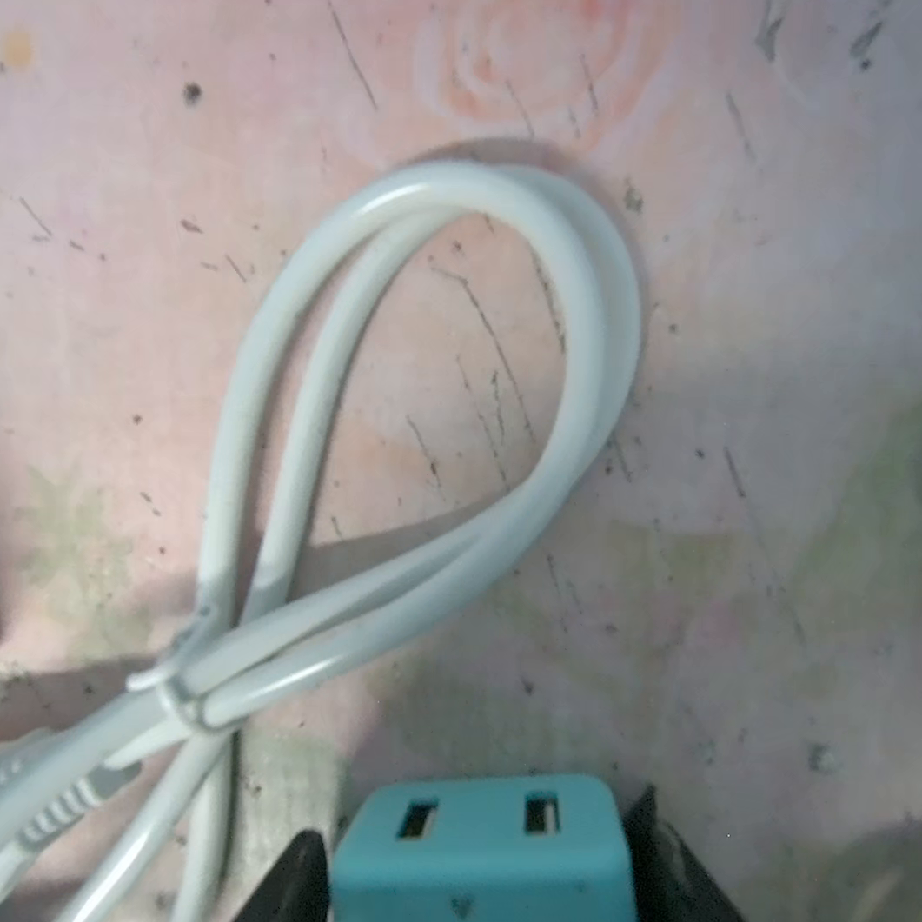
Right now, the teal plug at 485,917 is 24mm from the gripper tips.
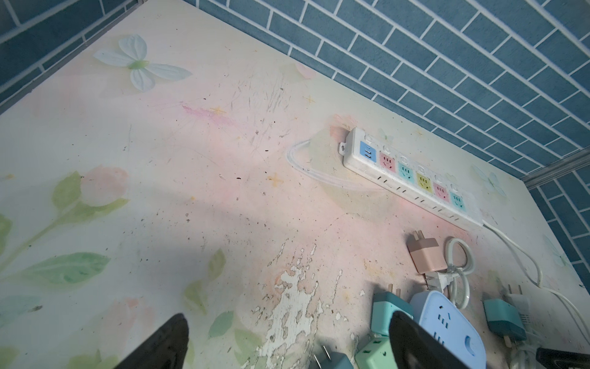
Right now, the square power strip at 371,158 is 319mm from the gripper tips.
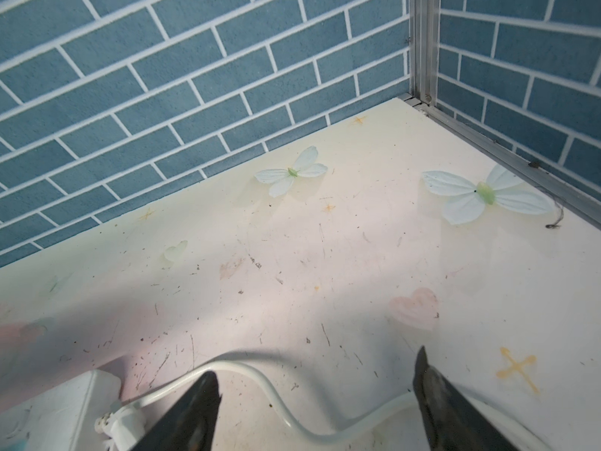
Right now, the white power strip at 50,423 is 239mm from the gripper tips.
